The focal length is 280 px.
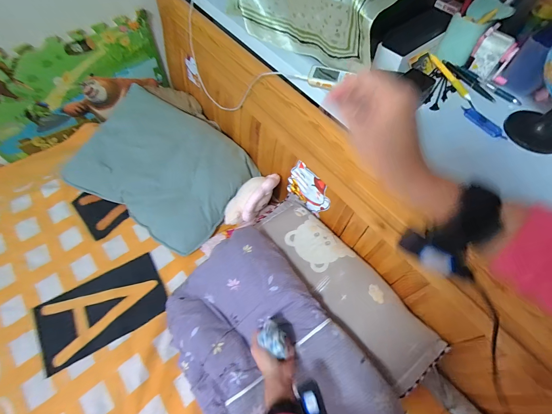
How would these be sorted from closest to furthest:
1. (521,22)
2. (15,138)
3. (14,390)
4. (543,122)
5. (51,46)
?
(543,122) < (521,22) < (14,390) < (51,46) < (15,138)

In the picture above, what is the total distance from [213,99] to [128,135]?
0.923ft

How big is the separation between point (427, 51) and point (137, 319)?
0.955 m

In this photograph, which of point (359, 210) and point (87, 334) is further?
point (87, 334)

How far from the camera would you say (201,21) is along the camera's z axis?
2.523ft

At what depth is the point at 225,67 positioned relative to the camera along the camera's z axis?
0.785 m

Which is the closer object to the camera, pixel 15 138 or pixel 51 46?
pixel 51 46

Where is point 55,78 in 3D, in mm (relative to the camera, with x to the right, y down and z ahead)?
(-702, -410, 900)

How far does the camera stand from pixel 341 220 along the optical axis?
2.296ft

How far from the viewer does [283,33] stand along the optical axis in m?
0.634

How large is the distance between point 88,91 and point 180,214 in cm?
61.2

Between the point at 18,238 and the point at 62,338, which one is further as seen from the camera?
the point at 18,238

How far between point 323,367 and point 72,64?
1128 mm

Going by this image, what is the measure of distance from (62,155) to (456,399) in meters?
1.431

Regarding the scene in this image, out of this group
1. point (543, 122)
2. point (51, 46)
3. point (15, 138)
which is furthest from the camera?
point (15, 138)

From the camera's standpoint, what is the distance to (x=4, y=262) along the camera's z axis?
80.0 cm

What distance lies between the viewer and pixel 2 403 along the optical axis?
59.7 cm

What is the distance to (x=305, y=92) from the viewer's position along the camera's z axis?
24.17 inches

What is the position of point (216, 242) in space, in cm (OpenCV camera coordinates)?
(-17.1, 10.1, 81.1)

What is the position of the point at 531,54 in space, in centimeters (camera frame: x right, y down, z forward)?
(47.6, -28.3, 52.7)

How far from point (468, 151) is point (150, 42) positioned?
41.47 inches

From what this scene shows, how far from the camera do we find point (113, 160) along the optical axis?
84.3cm

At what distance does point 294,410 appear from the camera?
440 mm
